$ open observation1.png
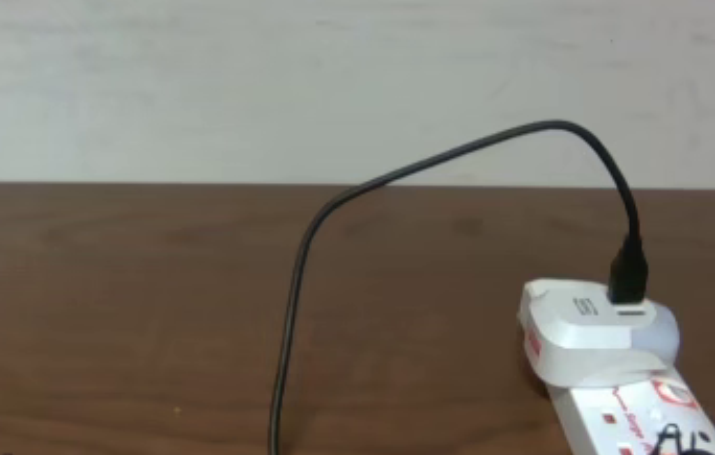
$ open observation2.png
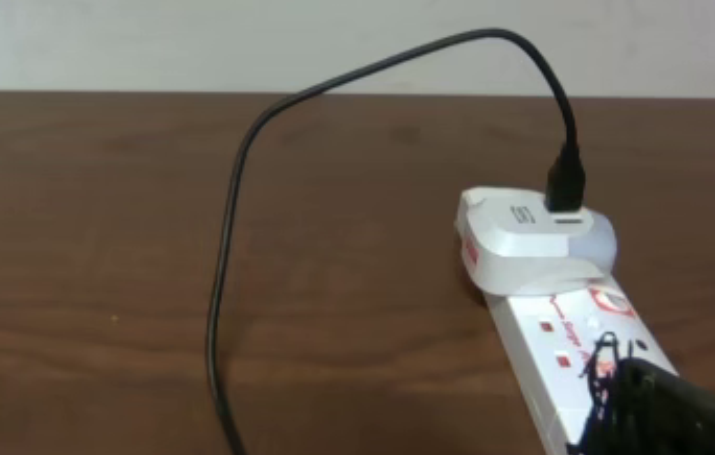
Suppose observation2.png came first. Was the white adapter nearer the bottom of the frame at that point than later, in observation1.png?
no
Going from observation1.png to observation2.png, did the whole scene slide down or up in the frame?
up
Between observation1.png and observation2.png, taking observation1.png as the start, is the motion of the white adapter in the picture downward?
no
